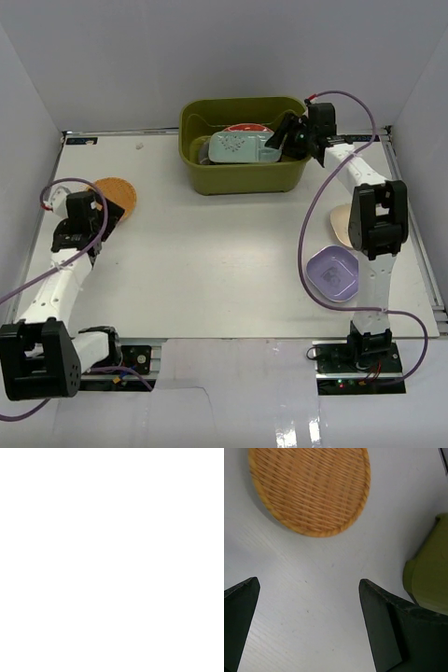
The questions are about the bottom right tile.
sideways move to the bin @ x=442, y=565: 22.7 centimetres to the right
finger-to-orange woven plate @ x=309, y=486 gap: 14.7 centimetres
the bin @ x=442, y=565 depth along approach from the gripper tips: 11.5 centimetres
